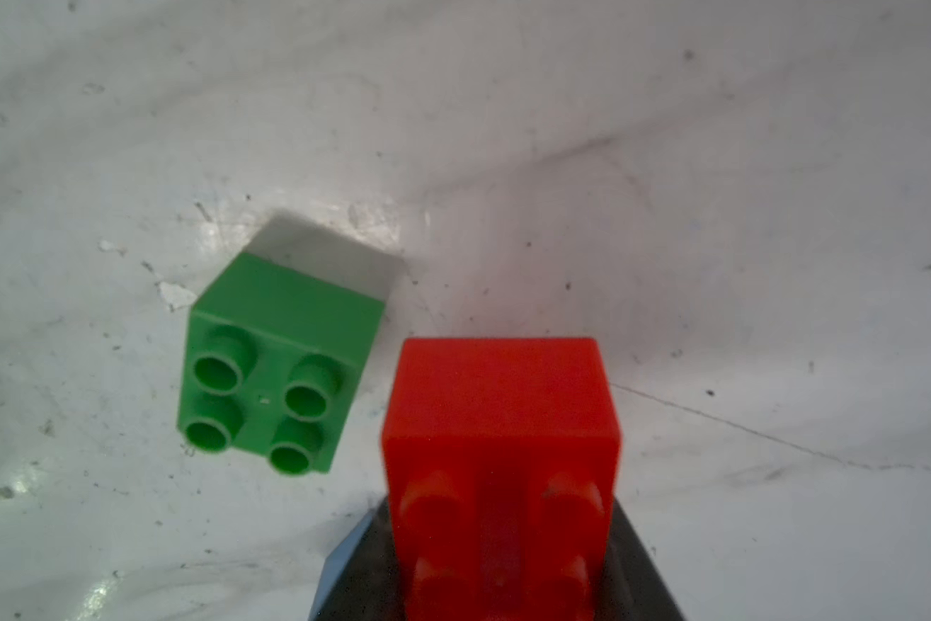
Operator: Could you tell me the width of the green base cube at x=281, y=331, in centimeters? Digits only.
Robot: 3.1
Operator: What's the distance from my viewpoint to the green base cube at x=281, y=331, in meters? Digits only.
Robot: 0.088
